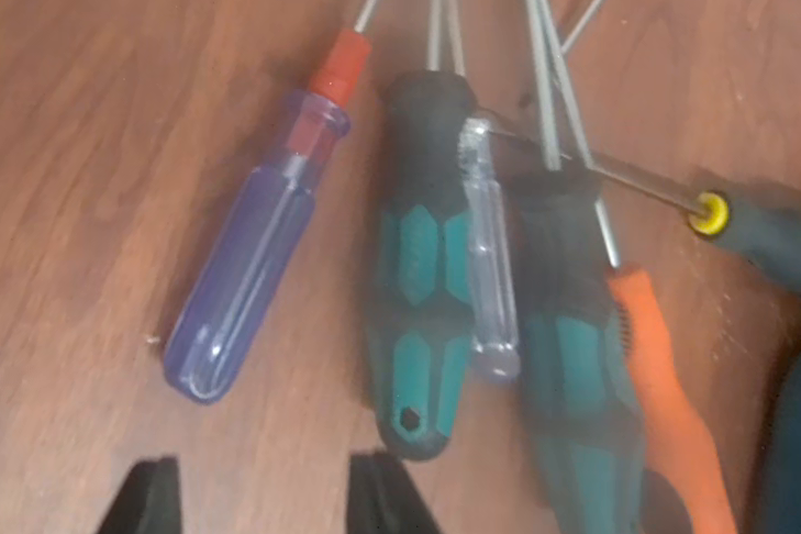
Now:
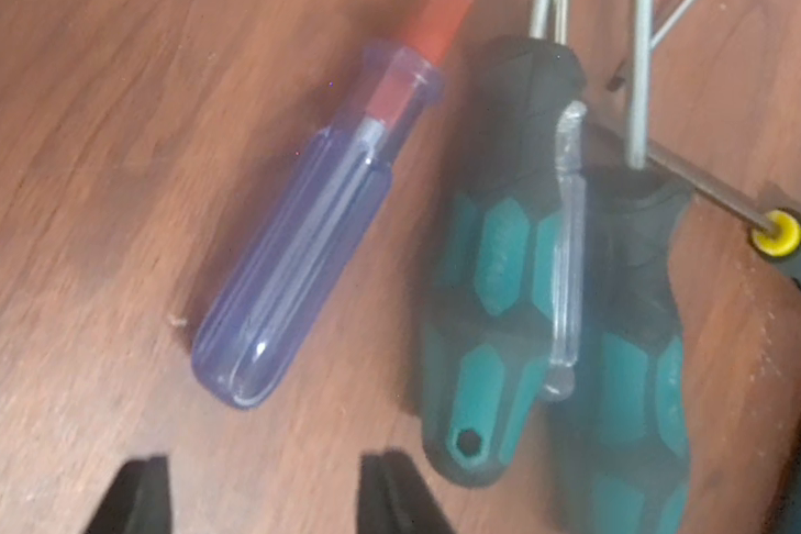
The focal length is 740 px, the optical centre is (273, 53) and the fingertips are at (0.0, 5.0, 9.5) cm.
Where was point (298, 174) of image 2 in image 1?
[237, 207]
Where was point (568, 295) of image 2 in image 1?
[499, 286]
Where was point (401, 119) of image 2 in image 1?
[316, 151]
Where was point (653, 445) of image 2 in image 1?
[613, 407]
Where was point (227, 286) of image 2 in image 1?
[189, 305]
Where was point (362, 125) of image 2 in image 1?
[288, 161]
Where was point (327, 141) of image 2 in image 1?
[260, 176]
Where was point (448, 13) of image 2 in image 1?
[349, 61]
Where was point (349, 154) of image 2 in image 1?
[277, 185]
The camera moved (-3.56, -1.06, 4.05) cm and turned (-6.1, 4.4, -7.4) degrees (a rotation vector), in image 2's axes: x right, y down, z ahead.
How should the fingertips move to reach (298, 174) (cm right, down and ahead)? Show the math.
In image 1: (237, 207)
Lens distortion: small
With the camera's turn undone = (237, 207) rotated by (6.1, -4.4, 7.4) degrees = (166, 118)
Shift in x = 166 - 298 = -132 px
Pixels from centre = 166 - 273 = -107 px
Depth = (focal length * move right - pixels from centre * move ahead) / shift = (740 * (-3.56) - (-107) * 4.05) / (-132) = (-2634.4 - (-433.35)) / (-132) = -2201.05 / (-132) = 16.7 cm
Right of the camera = (x - centre x) * depth / focal length = (298 - 273) * 16.7 / 740 = 0.6 cm
Down from the camera = (y - centre y) * depth / focal length = (174 - 53) * 16.7 / 740 = 2.7 cm
Offset = (right, down, depth) - fingertips = (0.6, 2.7, 16.7) - (0.0, 5.0, 9.5) = (0.6, -2.3, 7.2) cm
Between the fingers? no
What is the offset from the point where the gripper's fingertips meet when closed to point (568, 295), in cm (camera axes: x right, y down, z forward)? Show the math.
In image 1: (499, 286)
Lens distortion: small
With the camera's turn undone = (499, 286) rotated by (6.1, -4.4, 7.4) degrees = (408, 221)
Shift in x = 408 - 568 = -160 px
Pixels from centre = 408 - 273 = 135 px
Depth = (focal length * move right - pixels from centre * move ahead) / shift = (740 * (-3.56) - 135 * 4.05) / (-160) = (-2634.4 - 546.75) / (-160) = -3181.15 / (-160) = 19.9 cm
Right of the camera ≈ 8.0 cm
Down from the camera ≈ 6.1 cm
Offset = (right, down, depth) - fingertips = (8.0, 6.1, 19.9) - (0.0, 5.0, 9.5) = (8.0, 1.1, 10.4) cm
Between the fingers? no
